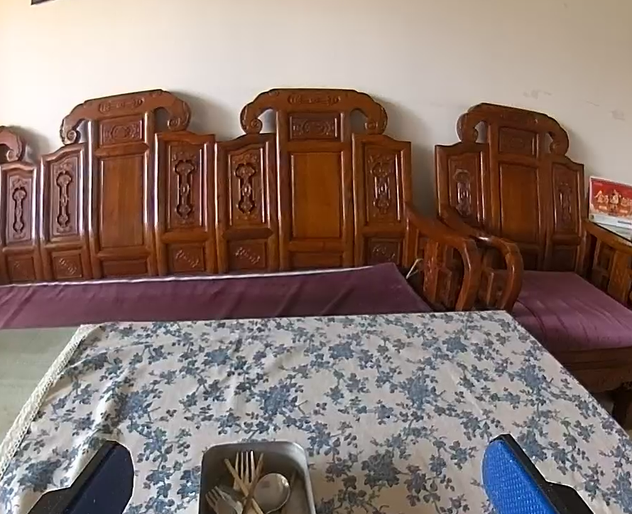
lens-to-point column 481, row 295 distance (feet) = 3.9
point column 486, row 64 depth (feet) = 5.0
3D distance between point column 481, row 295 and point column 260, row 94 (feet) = 3.4
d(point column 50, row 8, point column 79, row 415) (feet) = 5.3
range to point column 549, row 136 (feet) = 5.2
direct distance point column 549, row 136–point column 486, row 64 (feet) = 1.3
